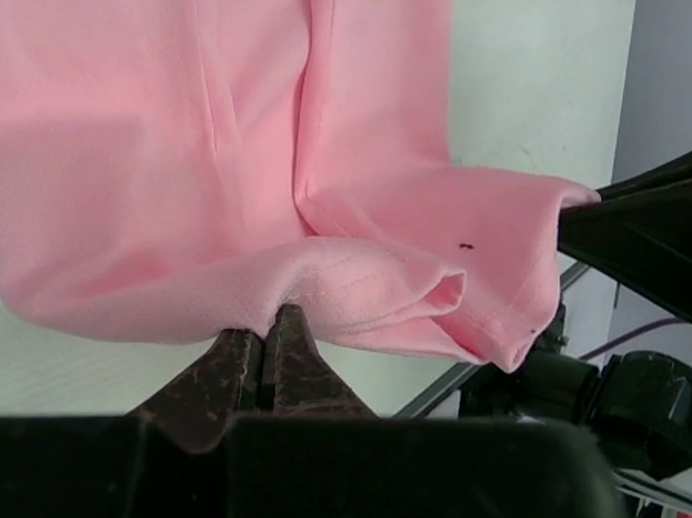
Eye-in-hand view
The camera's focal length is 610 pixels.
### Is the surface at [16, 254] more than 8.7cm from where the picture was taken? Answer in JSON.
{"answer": true}

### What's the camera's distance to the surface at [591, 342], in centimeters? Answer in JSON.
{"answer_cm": 75.2}

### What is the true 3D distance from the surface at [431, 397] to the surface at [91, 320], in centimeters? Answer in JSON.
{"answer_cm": 31.4}

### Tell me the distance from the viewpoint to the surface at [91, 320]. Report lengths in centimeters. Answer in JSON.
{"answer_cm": 16.5}

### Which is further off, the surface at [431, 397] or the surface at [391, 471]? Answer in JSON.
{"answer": "surface at [431, 397]"}

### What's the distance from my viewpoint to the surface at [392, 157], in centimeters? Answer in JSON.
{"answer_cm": 31.6}

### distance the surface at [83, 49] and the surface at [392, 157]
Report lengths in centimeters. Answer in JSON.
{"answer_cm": 17.3}

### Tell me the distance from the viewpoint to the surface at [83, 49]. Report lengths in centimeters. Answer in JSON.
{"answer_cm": 17.9}

